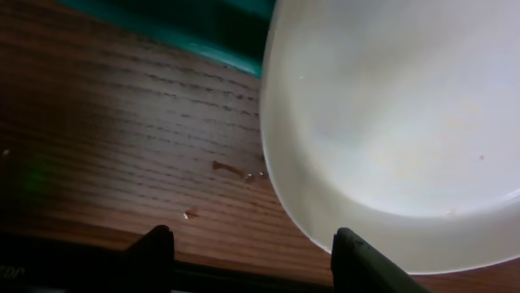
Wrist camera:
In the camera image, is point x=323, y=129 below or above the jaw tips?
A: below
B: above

B

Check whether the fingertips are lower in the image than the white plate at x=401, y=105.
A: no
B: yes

B

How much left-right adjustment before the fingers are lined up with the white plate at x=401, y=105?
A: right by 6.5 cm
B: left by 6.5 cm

A

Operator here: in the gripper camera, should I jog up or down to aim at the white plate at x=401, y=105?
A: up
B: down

A

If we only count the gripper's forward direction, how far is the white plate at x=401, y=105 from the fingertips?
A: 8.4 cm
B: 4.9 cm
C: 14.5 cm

B

